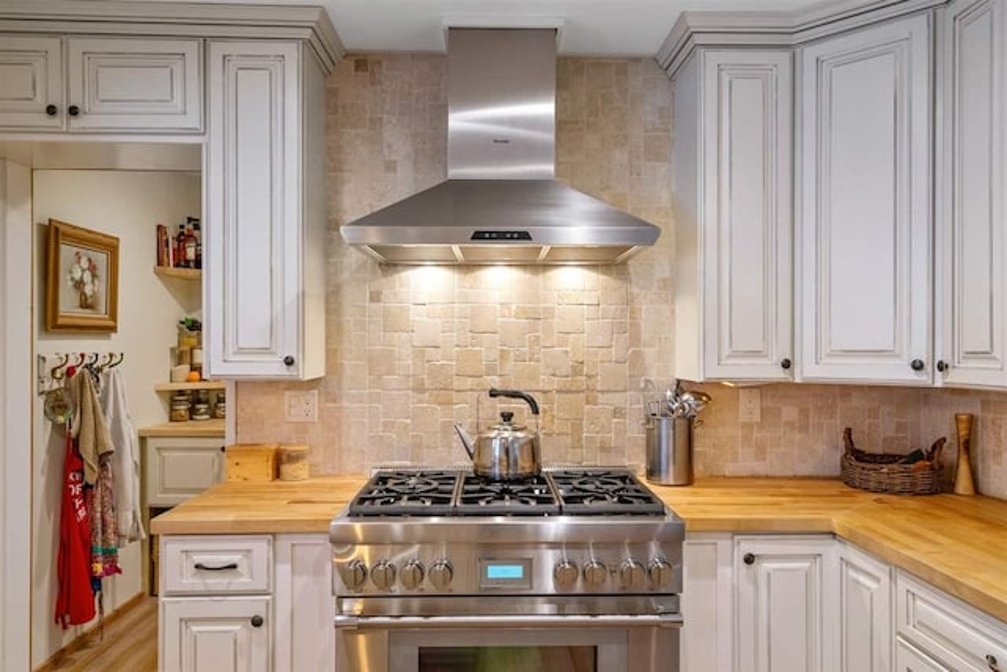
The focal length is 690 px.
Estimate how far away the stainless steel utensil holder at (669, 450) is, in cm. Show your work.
Opposite edges: (669, 415), (669, 486)
True size ~ 24.3 cm
Apparent size = 486 - 415 = 71 px
Depth = focal length * true size / apparent size = 690 * 24.3 / 71 = 236.2 cm
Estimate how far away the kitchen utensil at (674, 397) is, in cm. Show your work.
Opposite edges: (674, 379), (671, 415)
True size ~ 12.9 cm
Apparent size = sqrt((674 - 671)**2 + (415 - 379)**2) = 36 px
Depth = focal length * true size / apparent size = 690 * 12.9 / 36 = 247.2 cm
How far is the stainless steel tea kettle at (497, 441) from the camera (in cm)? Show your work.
Opposite edges: (497, 388), (497, 481)
True size ~ 30.4 cm
Apparent size = 481 - 388 = 93 px
Depth = focal length * true size / apparent size = 690 * 30.4 / 93 = 225.5 cm
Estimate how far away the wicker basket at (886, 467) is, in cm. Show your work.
Opposite edges: (840, 457), (944, 468)
True size ~ 34.4 cm
Apparent size = sqrt((944 - 840)**2 + (468 - 457)**2) = 105 px
Depth = focal length * true size / apparent size = 690 * 34.4 / 105 = 226.1 cm
